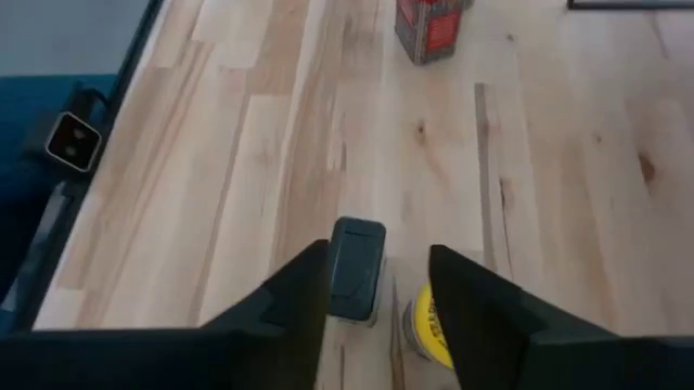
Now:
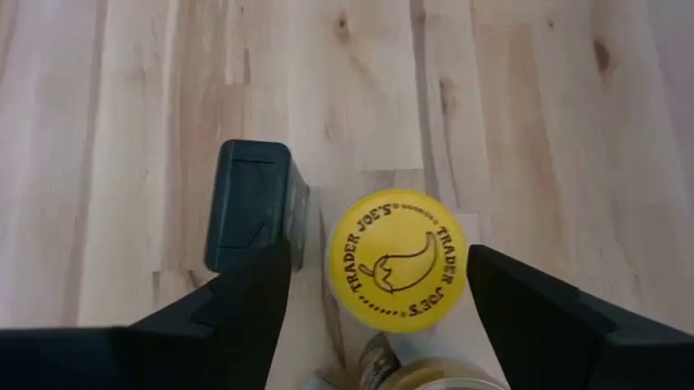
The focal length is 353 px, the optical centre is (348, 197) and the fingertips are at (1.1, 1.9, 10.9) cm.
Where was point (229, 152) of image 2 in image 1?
[342, 225]
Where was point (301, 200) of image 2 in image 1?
[383, 267]
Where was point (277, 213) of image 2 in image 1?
[373, 275]
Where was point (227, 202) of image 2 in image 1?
[337, 262]
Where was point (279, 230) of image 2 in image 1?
[374, 287]
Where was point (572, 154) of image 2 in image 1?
[621, 252]
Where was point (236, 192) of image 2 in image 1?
[344, 256]
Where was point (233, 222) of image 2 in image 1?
[341, 278]
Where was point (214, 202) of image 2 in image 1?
[328, 261]
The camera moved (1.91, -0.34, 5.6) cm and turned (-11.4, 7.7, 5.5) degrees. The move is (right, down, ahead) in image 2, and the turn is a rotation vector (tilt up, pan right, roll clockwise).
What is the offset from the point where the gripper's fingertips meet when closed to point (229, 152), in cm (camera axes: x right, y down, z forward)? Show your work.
Same point in image 1: (342, 225)
Lens distortion: small
Without the rotation = (342, 225) rotated by (11.4, -7.7, -5.5) degrees = (293, 157)
Parallax in x = 293 − 229 = 64 px
Pixels from centre = 293 − 348 = -55 px
Depth = (focal length × move right − pixels from centre × move ahead) ÷ parallax = (353 × 1.91 − (-55) × 5.6) ÷ 64 = (674.23 − (-308)) ÷ 64 = 982.23 ÷ 64 = 15.3 cm
Right of the camera = (x − centre x) × depth ÷ focal length = (229 − 348) × 15.3 ÷ 353 = -5.2 cm
Down from the camera = (y − centre y) × depth ÷ focal length = (152 − 197) × 15.3 ÷ 353 = -2.0 cm
From the fingertips = (right, down, depth) − fingertips = (-5.2, -2.0, 15.3) − (1.1, 1.9, 10.9) = (-6.3, -3.9, 4.4) cm
Would closing now pinch that exact spot? no
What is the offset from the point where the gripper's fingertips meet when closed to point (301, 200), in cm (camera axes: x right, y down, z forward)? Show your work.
Same point in image 1: (383, 267)
Lens distortion: small
Without the rotation = (383, 267) rotated by (11.4, -7.7, -5.5) degrees = (338, 194)
Parallax in x = 338 − 301 = 37 px
Pixels from centre = 338 − 348 = -10 px
Depth = (focal length × move right − pixels from centre × move ahead) ÷ parallax = (353 × 1.91 − (-10) × 5.6) ÷ 37 = (674.23 − (-56)) ÷ 37 = 730.23 ÷ 37 = 19.7 cm
Right of the camera = (x − centre x) × depth ÷ focal length = (301 − 348) × 19.7 ÷ 353 = -2.6 cm
Down from the camera = (y − centre y) × depth ÷ focal length = (200 − 197) × 19.7 ÷ 353 = 0.2 cm
From the fingertips = (right, down, depth) − fingertips = (-2.6, 0.2, 19.7) − (1.1, 1.9, 10.9) = (-3.7, -1.7, 8.8) cm
Would closing now pinch that exact spot? no
